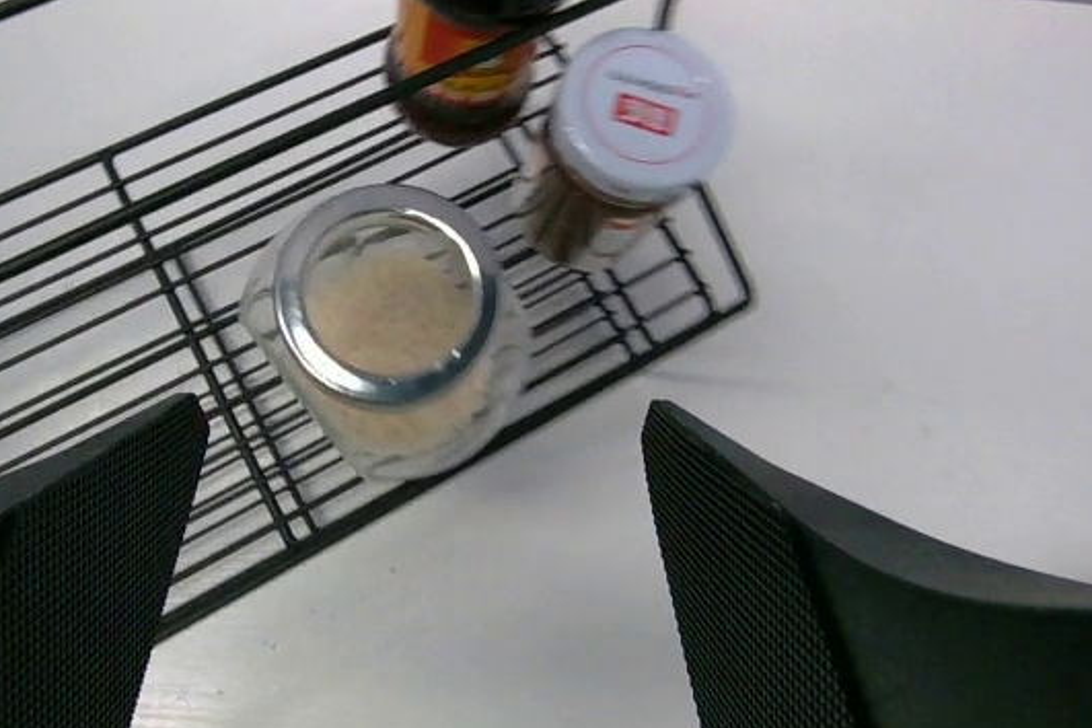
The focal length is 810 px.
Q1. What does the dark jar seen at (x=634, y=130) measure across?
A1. The dark jar seen at (x=634, y=130): about 53 millimeters.

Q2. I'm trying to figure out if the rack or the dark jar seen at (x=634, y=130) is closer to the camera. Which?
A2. The closer one is the dark jar.

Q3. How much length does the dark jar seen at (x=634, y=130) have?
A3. Best guess, 103 millimeters.

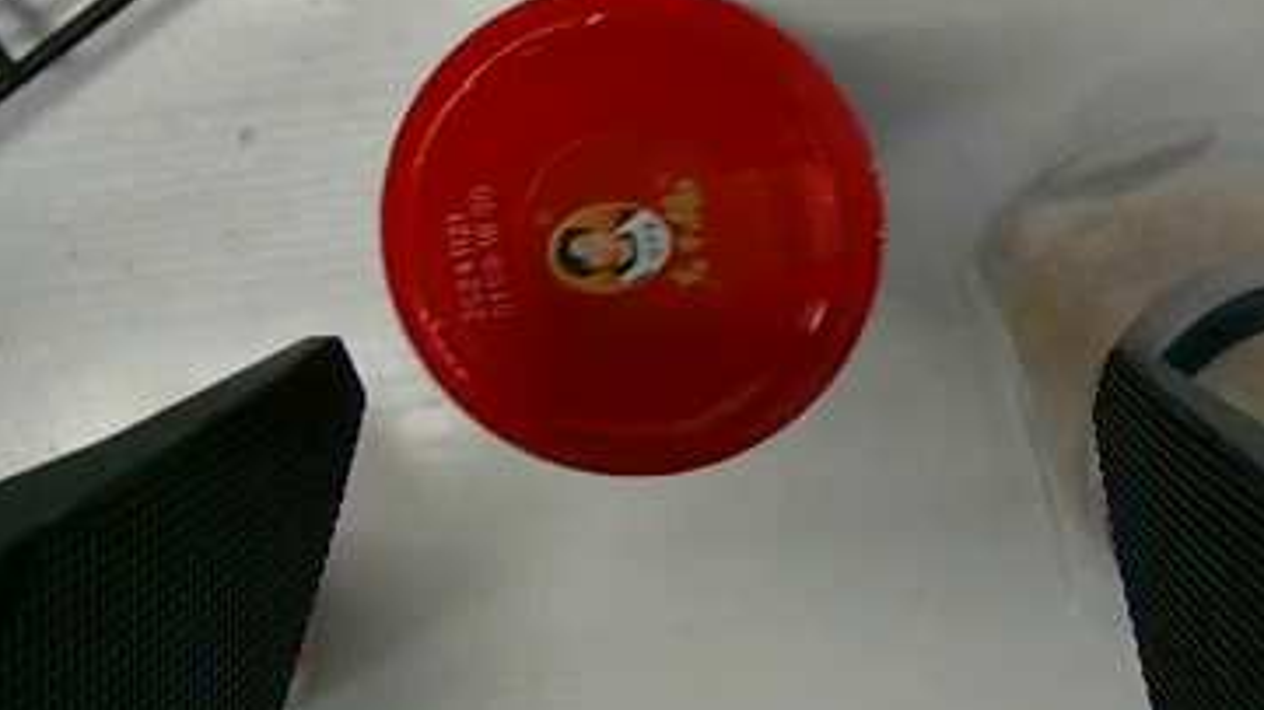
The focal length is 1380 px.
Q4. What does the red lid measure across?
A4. The red lid: about 64 millimeters.

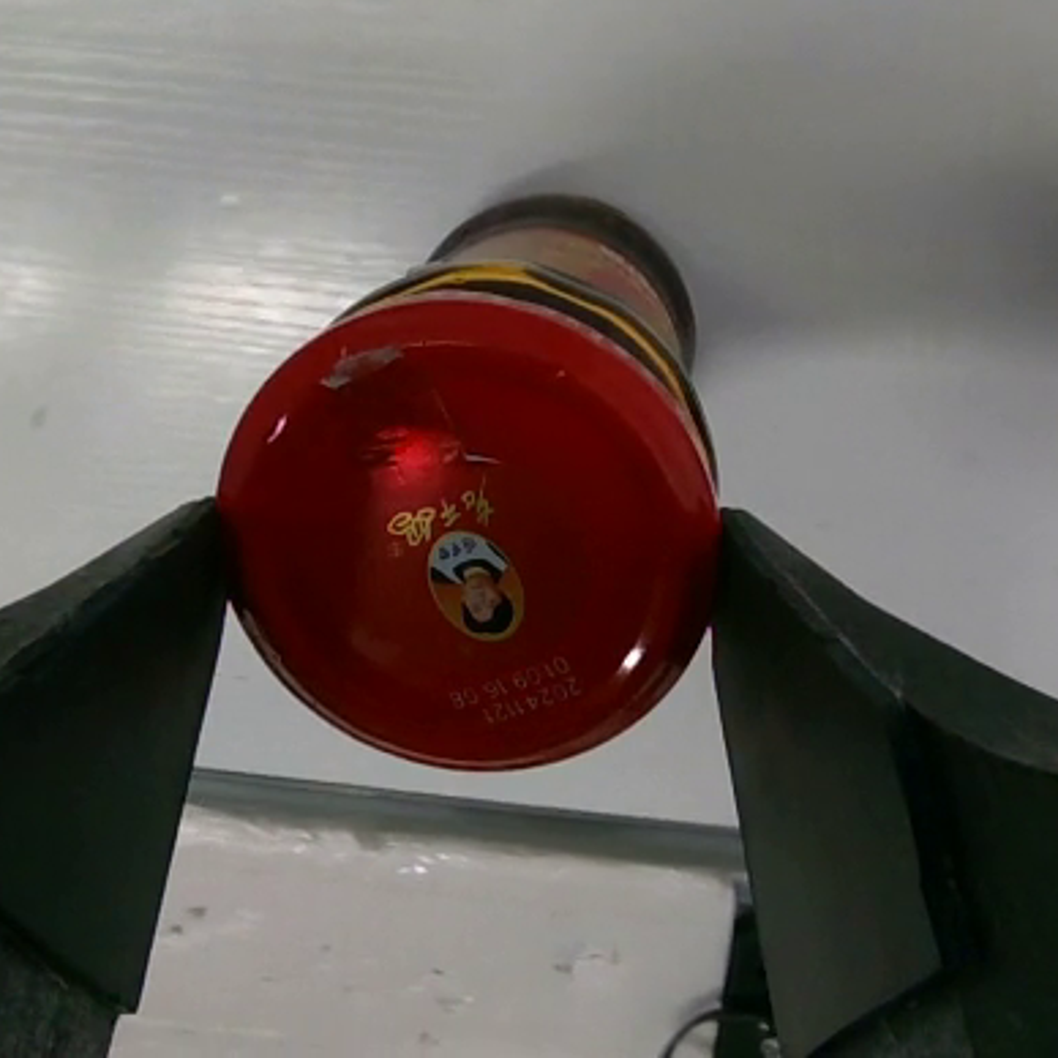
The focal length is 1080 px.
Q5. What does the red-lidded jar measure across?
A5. The red-lidded jar: about 62 millimeters.

